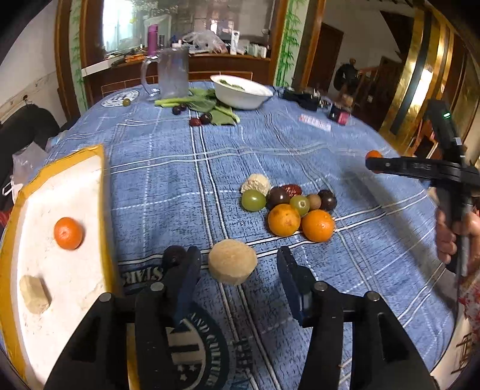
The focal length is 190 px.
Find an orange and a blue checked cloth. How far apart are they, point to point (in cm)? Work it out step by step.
Orange: at (284, 218), depth ≈ 17.1 cm
Blue checked cloth: at (177, 176), depth ≈ 22.6 cm
Difference in the image plane ≈ 13.1 cm
Depth difference = 22.6 - 17.1 = 5.5 cm
Distance = √(difference in the image plane² + depth difference²) = √(13.1² + 5.5²) = 14.2 cm
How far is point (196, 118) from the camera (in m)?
0.313
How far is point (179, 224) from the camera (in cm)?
18.1
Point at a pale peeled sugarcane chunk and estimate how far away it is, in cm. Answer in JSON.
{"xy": [232, 260], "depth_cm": 12.5}
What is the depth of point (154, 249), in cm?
16.0
